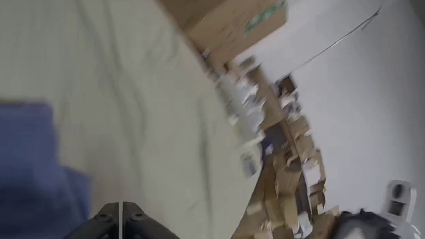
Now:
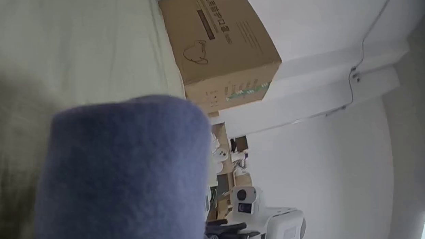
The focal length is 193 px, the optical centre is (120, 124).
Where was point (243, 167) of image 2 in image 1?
[296, 110]
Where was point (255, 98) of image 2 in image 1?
[278, 22]
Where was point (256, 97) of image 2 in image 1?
[279, 21]
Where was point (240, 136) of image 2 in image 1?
[285, 76]
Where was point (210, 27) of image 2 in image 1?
out of view
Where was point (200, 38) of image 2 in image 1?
out of view
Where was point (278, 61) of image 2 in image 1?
out of view
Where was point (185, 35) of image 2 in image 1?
out of view
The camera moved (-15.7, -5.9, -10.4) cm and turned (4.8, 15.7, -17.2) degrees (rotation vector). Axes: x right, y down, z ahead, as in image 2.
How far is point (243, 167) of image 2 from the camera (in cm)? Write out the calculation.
Match in image 1: (296, 110)
Lens distortion: too large to triangulate
Depth by eye ≈ 229.7 cm
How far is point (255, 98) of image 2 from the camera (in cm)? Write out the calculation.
Match in image 1: (278, 22)
Lens distortion: too large to triangulate
Depth by eye ≈ 103.0 cm
